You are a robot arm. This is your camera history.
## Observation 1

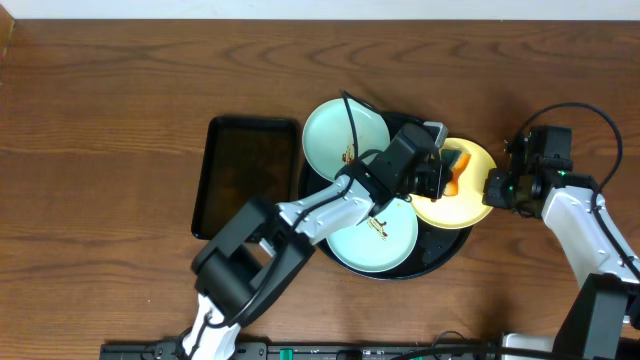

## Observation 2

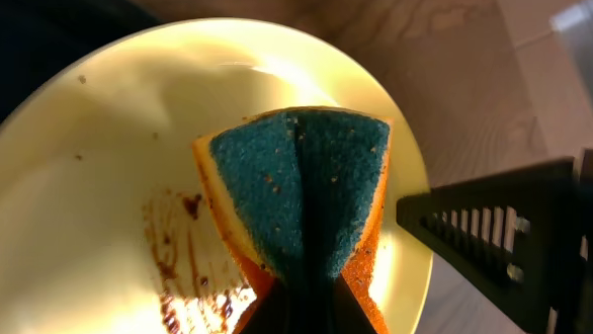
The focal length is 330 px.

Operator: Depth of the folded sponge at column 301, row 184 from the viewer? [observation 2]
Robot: 0.074m
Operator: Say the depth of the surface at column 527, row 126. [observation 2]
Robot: 0.493m
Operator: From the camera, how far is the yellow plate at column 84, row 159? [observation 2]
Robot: 0.109m
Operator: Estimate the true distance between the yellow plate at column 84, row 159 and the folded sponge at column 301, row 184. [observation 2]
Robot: 0.078m
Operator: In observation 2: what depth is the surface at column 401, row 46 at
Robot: 0.283m
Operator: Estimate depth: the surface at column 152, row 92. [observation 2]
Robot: 0.117m
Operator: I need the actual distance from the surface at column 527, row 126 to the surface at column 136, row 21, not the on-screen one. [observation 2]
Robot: 0.551m
